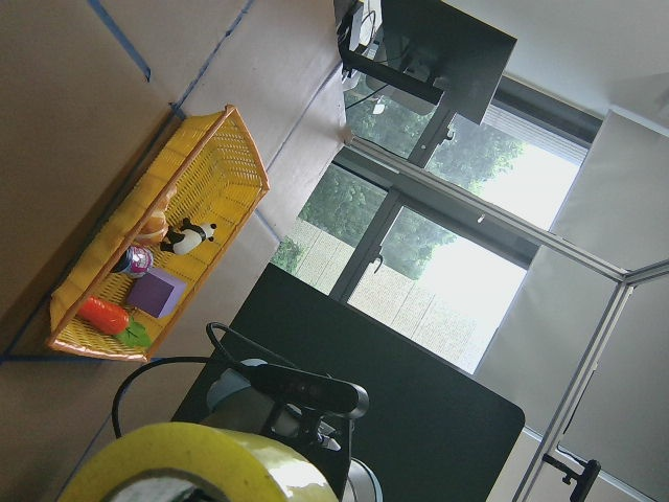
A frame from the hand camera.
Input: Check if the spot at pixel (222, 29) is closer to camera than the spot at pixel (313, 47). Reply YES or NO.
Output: YES
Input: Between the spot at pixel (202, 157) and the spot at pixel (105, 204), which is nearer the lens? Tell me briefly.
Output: The spot at pixel (105, 204), it seems.
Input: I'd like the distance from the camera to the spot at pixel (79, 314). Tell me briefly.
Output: About 27.0 inches.
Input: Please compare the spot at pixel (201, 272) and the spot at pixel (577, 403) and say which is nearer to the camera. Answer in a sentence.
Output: I'd say the spot at pixel (201, 272).
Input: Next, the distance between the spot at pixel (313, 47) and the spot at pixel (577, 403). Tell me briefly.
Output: Approximately 44.6 inches.
